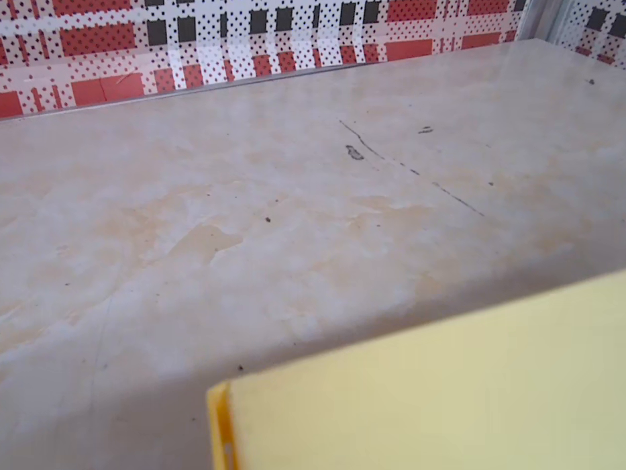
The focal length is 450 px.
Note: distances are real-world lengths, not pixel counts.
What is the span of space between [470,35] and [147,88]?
41.9 centimetres

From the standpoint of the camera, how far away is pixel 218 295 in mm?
227

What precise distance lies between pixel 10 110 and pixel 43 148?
11.6 cm

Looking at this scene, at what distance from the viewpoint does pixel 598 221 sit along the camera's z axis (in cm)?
31.1

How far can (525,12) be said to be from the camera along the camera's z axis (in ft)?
2.131

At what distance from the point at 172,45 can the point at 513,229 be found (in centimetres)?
35.3

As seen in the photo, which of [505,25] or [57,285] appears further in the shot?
[505,25]

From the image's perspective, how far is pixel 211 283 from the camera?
23.1 centimetres

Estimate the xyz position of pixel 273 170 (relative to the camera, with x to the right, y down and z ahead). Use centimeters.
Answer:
(-3.0, -4.3, 32.4)

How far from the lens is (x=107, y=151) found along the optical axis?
321mm

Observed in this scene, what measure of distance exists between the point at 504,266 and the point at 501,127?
17.8 centimetres

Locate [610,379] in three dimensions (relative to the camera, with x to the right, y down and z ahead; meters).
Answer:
(0.057, 0.027, 0.095)

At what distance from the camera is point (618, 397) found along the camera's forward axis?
9.4 cm

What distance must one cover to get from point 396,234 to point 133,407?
6.83 inches

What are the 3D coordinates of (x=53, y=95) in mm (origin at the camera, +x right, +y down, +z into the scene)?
(-246, -123, 405)

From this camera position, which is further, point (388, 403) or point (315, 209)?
point (315, 209)

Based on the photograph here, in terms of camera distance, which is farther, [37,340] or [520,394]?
[37,340]

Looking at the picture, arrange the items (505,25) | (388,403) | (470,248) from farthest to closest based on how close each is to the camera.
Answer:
(505,25), (470,248), (388,403)

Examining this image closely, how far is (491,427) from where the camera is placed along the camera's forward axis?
0.085 meters

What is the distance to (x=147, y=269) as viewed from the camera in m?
0.234

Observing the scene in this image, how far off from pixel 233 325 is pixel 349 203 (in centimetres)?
12.3

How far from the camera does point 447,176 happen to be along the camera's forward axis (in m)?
0.338

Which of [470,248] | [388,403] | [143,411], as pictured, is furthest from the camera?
[470,248]
